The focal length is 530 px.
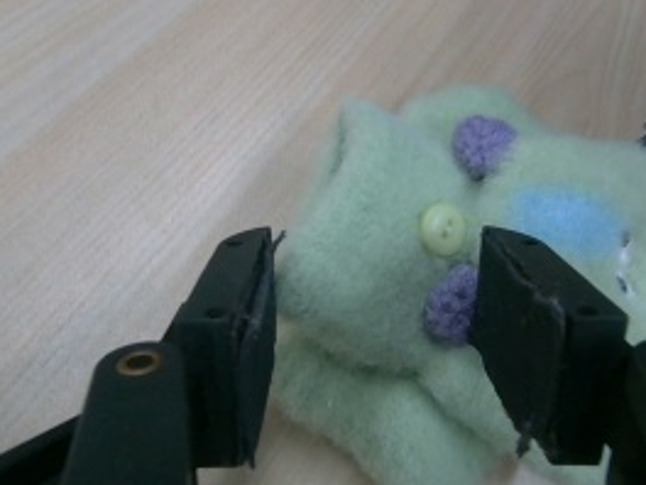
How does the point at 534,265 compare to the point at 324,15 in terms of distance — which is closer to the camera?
the point at 534,265

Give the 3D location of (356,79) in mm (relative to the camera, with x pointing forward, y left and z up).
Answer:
(184, -12, 57)

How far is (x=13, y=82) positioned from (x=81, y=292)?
2.66 inches

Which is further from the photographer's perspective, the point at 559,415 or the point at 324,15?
the point at 324,15

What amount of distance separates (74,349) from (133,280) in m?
0.02

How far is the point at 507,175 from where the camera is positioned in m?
0.11

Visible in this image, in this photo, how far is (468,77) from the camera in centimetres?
19.7

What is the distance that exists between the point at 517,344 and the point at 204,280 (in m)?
0.05

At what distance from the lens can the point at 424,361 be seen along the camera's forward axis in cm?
10.3

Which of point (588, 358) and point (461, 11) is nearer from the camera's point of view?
point (588, 358)

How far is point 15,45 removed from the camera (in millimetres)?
157

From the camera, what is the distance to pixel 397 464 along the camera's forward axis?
3.89 inches

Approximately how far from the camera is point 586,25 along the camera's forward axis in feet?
0.75

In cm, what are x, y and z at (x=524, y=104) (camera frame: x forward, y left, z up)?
(19.9, -7.7, 5.3)

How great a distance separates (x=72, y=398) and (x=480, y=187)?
105 mm

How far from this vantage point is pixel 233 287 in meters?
0.08

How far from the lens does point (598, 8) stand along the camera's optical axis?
0.24 meters

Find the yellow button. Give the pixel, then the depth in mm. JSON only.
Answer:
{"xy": [444, 229], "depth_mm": 107}
